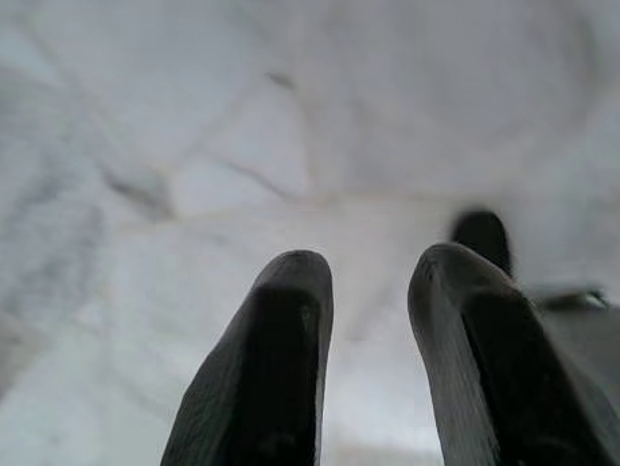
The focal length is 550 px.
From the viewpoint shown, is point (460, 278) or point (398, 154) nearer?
point (460, 278)

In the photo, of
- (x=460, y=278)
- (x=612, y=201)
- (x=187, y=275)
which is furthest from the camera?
(x=187, y=275)

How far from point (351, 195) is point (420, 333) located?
60.1cm

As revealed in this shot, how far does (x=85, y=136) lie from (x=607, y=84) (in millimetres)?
732

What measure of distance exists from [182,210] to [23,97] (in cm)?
35.0

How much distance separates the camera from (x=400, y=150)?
675mm

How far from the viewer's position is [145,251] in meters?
0.790

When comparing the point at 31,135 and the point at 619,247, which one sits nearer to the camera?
the point at 619,247

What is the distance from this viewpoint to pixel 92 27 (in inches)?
33.97

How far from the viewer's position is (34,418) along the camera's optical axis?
0.863 m

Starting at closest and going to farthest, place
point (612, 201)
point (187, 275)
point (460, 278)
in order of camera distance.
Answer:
1. point (460, 278)
2. point (612, 201)
3. point (187, 275)

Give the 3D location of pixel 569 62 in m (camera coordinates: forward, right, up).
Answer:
(0.630, 0.307, 0.201)

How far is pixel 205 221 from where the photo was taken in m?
0.756

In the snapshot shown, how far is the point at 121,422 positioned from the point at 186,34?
1.916 feet

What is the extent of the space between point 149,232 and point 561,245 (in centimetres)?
55.1

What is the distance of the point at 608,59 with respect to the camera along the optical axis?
621 millimetres

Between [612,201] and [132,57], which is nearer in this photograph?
[612,201]

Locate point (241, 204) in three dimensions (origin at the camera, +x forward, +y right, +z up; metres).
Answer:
(0.737, -0.092, 0.039)

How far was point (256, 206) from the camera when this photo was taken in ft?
2.397

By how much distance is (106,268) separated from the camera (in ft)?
2.677

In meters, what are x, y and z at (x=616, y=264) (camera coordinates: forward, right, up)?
(0.628, 0.363, -0.038)

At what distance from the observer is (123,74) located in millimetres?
844

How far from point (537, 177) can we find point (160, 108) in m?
0.534
